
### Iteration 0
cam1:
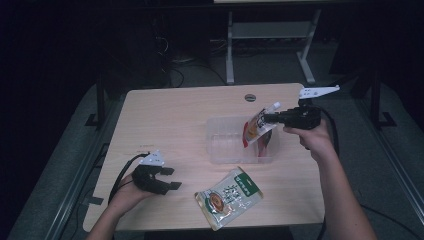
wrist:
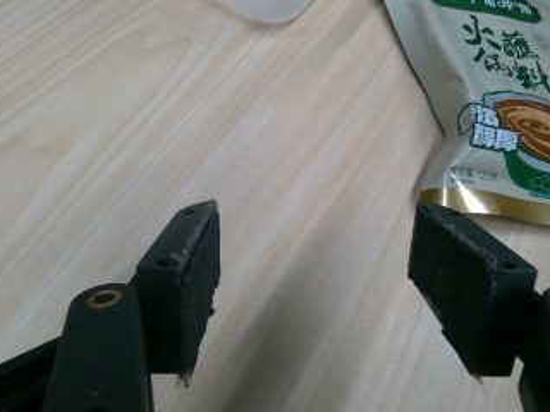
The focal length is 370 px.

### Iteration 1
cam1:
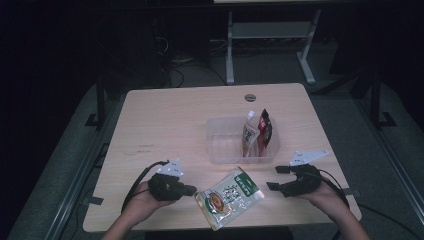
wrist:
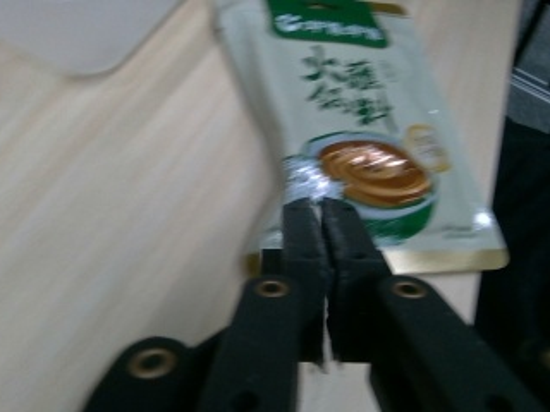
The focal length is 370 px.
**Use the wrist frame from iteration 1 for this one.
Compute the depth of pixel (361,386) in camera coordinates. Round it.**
approx. 0.14 meters

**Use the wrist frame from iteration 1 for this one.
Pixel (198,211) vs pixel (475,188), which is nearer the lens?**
pixel (198,211)

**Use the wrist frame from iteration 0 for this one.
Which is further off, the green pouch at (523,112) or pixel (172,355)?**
the green pouch at (523,112)

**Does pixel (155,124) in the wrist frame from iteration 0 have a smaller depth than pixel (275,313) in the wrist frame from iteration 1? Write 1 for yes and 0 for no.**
0

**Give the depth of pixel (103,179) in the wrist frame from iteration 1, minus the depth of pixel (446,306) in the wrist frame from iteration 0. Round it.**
0.08 meters

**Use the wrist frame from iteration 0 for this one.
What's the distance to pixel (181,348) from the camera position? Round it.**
approx. 0.07 meters

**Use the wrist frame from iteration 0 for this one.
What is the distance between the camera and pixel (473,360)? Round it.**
approx. 0.07 meters

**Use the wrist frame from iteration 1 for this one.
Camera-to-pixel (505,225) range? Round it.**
approx. 0.27 meters

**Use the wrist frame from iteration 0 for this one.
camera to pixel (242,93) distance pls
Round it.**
approx. 0.18 meters

